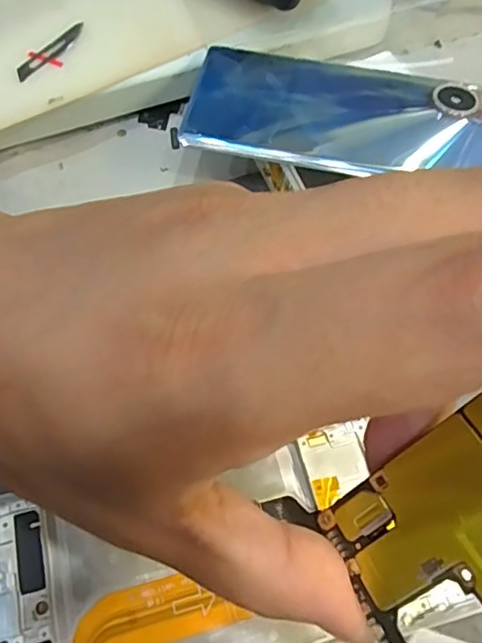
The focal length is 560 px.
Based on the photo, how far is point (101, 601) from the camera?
7.17 inches

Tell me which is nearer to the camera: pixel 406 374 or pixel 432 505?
pixel 406 374

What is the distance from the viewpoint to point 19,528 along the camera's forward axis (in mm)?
189

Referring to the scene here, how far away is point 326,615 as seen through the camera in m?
0.12

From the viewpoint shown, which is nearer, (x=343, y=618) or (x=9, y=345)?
(x=9, y=345)

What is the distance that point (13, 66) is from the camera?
0.827ft

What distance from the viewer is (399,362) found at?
0.218ft

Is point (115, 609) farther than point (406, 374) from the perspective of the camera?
Yes

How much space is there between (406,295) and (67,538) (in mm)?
163

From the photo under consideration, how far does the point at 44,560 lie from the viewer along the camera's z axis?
0.19 m

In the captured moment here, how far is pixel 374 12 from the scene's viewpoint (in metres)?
0.29

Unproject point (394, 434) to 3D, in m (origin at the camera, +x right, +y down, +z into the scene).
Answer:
(0.032, 0.023, 0.120)

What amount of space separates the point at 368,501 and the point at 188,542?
3.9 cm

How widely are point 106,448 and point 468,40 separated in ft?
1.10

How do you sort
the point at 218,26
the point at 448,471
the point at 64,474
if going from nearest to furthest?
the point at 64,474 → the point at 448,471 → the point at 218,26

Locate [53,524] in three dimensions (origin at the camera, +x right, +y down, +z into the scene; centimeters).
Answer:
(-6.4, 6.8, 19.1)

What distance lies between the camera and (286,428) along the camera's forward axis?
0.242 feet

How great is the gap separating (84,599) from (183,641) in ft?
0.11

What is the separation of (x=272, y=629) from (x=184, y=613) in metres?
0.03

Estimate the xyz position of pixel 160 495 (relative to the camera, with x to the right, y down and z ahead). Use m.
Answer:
(-0.013, 0.027, 0.088)

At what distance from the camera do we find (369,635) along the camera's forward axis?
11.9 cm

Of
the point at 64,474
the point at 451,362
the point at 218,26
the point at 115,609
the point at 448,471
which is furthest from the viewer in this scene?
the point at 218,26
